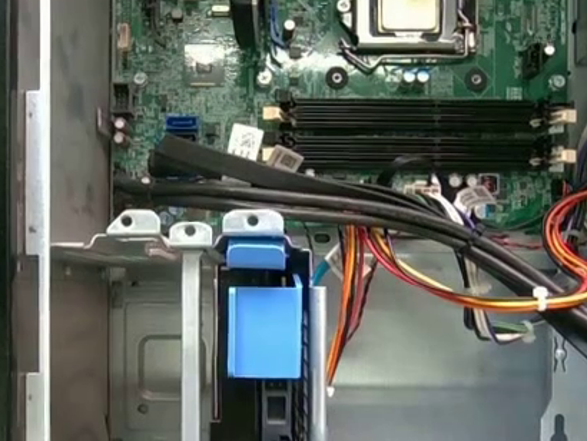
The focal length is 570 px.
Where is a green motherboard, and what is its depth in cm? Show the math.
Position in the image: (186, 36)
Endpoints: (116, 60), (566, 60)
Size in pixels = 566 − 116 = 450 px
Actual size ≈ 24.4 cm
Distance = focal length × actual size / size in pixels = 570 × 24.4 / 450 = 30.9 cm
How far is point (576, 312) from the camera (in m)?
0.22
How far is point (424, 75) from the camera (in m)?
0.30
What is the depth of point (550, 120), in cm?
29.1
